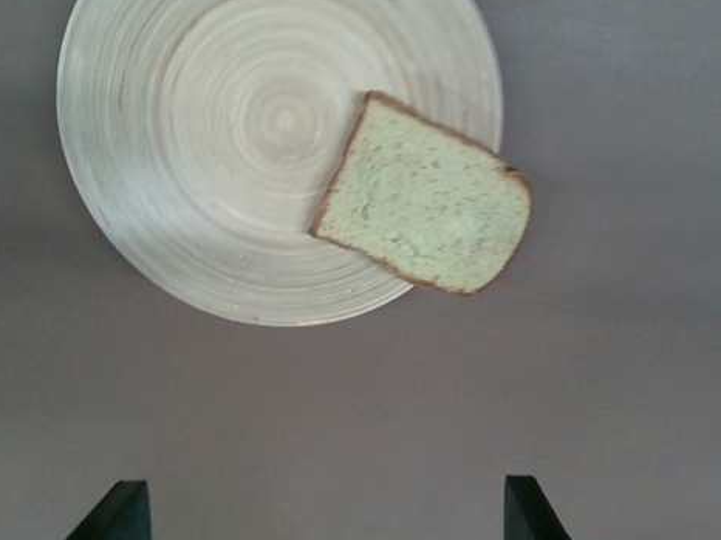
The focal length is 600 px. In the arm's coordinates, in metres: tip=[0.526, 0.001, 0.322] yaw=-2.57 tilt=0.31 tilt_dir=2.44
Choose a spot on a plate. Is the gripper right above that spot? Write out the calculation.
Plate: at (231, 34)
Where the gripper would land: (313, 187)
Offset right in the image: about -0.052 m
Offset up in the image: about 0.112 m
Image right, in the arm's axes = (cos(yaw), sin(yaw)) = (cos(-2.57), sin(-2.57)) = (-0.841, -0.541)
Image up, in the arm's axes = (-sin(yaw), cos(yaw)) = (0.541, -0.841)
Move = offset right * image right + offset up * image up = -0.052 * (-0.841, -0.541) + 0.112 * (0.541, -0.841) = (0.104, -0.066) m
Goal = tip + move = (0.526, 0.001) + (0.104, -0.066) = (0.630, -0.065) m
Distance to move = sqrt(0.104^2 + (-0.066)^2) = 0.123 m
Lined up (within 0.02 m)? 0.123 >= 0.02, so no
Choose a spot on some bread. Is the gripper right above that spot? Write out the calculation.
Bread: at (420, 197)
Where the gripper would land: (313, 187)
Offset right in the image: about 0.076 m
Offset up in the image: about 0.000 m
Image right, in the arm's axes = (cos(yaw), sin(yaw)) = (cos(-2.57), sin(-2.57)) = (-0.841, -0.541)
Image up, in the arm's axes = (-sin(yaw), cos(yaw)) = (0.541, -0.841)
Move = offset right * image right + offset up * image up = 0.076 * (-0.841, -0.541) + 0.000 * (0.541, -0.841) = (-0.064, -0.041) m
Goal = tip + move = (0.526, 0.001) + (-0.064, -0.041) = (0.462, -0.040) m
Distance to move = sqrt((-0.064)^2 + (-0.041)^2) = 0.076 m
Lined up (within 0.02 m)? 0.076 >= 0.02, so no
